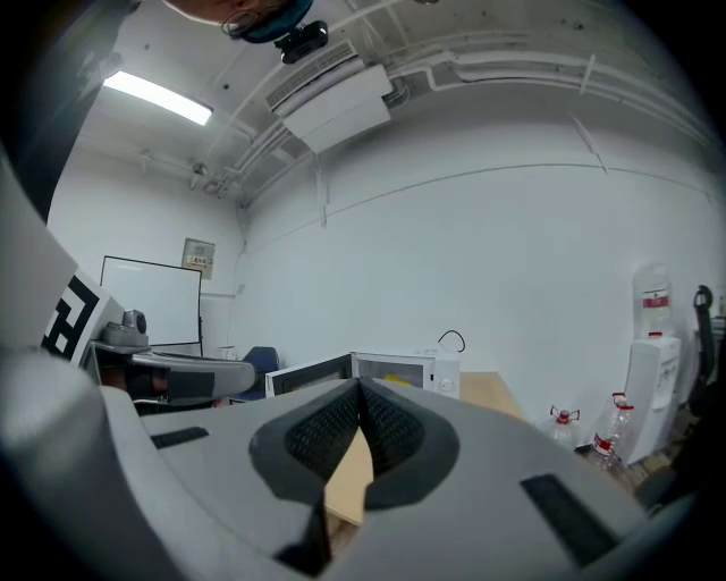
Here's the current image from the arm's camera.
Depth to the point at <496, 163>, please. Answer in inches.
33.3 in
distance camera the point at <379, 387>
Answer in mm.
98 mm
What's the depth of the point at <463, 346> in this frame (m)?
0.900 m
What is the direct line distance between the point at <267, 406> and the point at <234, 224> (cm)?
316.2 cm
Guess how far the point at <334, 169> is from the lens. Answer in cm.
157.3 cm
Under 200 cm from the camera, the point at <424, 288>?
yes
